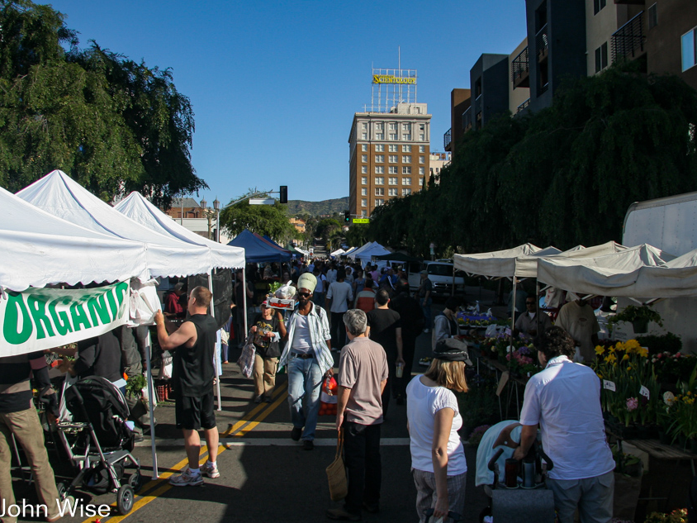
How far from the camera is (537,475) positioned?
3246mm

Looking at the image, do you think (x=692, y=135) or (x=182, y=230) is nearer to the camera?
(x=182, y=230)

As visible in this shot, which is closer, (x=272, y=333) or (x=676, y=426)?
(x=676, y=426)

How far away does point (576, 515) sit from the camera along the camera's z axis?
4.13 m

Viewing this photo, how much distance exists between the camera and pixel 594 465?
130 inches

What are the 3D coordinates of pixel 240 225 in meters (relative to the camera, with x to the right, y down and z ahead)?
(-11.29, -3.72, 54.64)

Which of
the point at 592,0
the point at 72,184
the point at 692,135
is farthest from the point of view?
the point at 592,0

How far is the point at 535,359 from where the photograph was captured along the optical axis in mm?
6643

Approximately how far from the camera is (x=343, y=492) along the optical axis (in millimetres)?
4429

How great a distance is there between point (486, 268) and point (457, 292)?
1828 centimetres

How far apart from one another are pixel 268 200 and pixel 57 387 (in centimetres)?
2000

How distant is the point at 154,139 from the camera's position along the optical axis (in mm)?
20703

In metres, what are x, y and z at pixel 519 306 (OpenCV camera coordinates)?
(5.20, 1.35, 15.56)

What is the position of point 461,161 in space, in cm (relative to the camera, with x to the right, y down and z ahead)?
(440, -389, 2004)

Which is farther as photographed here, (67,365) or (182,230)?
(182,230)

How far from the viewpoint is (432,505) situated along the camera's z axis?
11.7 feet

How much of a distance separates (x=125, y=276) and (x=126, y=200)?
542 centimetres

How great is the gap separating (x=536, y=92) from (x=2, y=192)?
2734 cm

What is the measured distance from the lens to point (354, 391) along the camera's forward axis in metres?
4.48

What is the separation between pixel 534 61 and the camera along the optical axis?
27347 mm

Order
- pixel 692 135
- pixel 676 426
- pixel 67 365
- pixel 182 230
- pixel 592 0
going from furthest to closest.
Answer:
pixel 592 0 > pixel 692 135 > pixel 182 230 > pixel 67 365 > pixel 676 426

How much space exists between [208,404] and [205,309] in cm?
96

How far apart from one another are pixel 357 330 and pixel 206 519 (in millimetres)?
2095
